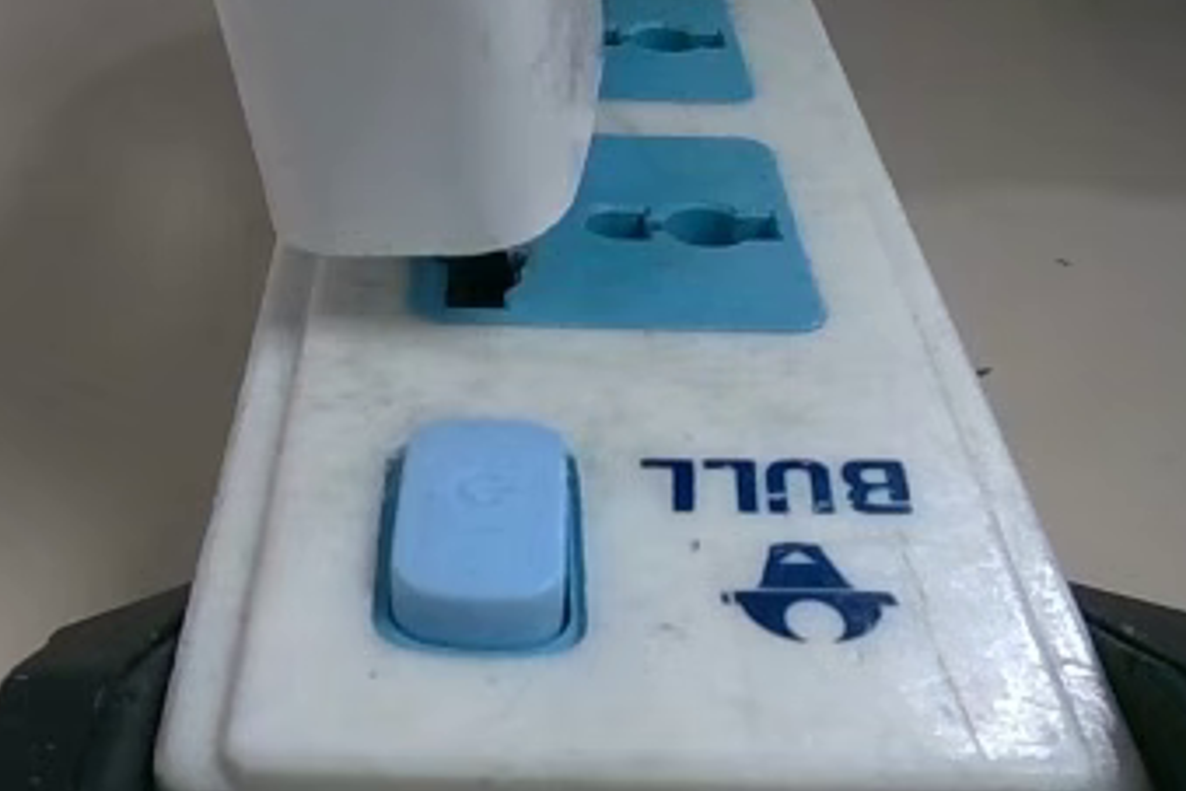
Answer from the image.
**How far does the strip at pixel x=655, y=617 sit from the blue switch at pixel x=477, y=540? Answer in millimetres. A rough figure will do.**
12

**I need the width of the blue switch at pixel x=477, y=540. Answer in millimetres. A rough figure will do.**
13

